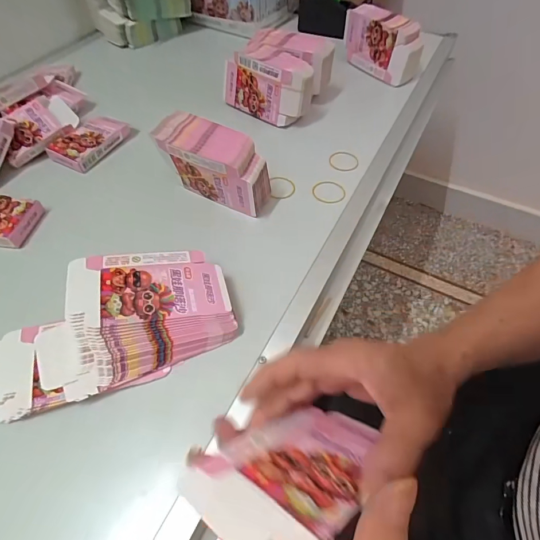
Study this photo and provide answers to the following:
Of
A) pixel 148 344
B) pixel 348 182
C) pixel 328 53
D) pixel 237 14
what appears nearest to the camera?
pixel 148 344

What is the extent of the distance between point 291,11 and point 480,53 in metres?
0.563

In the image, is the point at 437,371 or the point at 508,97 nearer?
the point at 437,371

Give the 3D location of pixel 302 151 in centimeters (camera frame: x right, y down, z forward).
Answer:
(5.9, -21.4, 63.9)

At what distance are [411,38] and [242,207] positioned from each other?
50.3 cm

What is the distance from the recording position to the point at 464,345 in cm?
27.4

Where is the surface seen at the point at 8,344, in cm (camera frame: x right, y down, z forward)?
(-25.4, 7.3, 34.4)

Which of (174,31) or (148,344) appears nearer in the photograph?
(148,344)

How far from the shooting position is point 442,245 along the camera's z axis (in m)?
1.407

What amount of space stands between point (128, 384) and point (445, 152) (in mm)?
1414

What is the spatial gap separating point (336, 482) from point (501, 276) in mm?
1372

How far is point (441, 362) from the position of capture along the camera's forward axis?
26.2cm

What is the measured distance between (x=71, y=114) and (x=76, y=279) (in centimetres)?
34.8

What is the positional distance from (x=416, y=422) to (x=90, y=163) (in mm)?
532

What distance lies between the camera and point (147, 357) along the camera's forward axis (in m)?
0.330

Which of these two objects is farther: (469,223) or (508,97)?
(469,223)

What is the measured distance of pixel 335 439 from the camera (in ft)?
0.837

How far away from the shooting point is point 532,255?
4.563 ft

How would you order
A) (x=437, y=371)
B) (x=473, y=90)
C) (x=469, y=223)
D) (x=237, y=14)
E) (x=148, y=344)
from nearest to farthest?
(x=437, y=371), (x=148, y=344), (x=237, y=14), (x=473, y=90), (x=469, y=223)

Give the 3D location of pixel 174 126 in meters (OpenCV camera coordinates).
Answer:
(-0.119, -0.178, 0.441)

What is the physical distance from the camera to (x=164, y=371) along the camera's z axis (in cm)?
34.3

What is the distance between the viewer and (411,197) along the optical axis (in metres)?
1.518

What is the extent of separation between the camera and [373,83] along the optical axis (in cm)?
69.7
